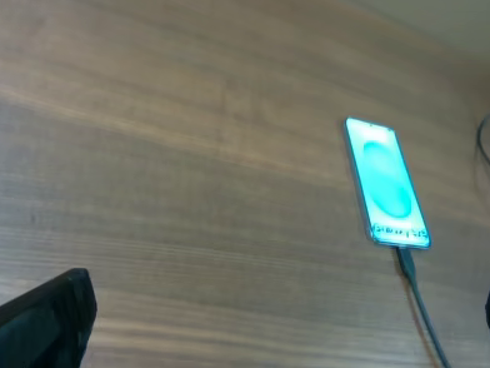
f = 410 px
jaw tips to the phone located at (395, 218) forward along the tool axis (cm) ... 24.6
the phone located at (395, 218) lateral side relative to the gripper ... right
